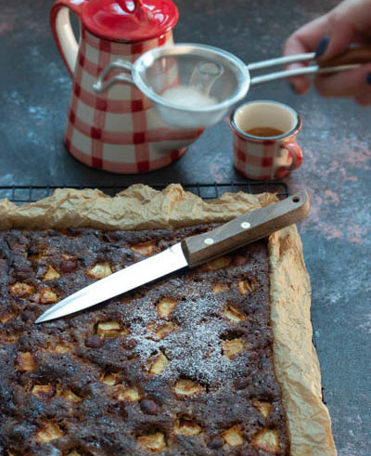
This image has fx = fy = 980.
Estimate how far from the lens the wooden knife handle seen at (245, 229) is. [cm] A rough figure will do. 69 centimeters
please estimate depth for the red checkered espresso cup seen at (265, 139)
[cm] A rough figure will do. 77 centimeters
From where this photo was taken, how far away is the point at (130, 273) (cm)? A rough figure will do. 68 centimeters
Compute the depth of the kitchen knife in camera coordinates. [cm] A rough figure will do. 69 centimeters
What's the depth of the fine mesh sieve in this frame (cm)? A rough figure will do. 72 centimeters
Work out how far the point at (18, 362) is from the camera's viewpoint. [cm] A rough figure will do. 64 centimeters
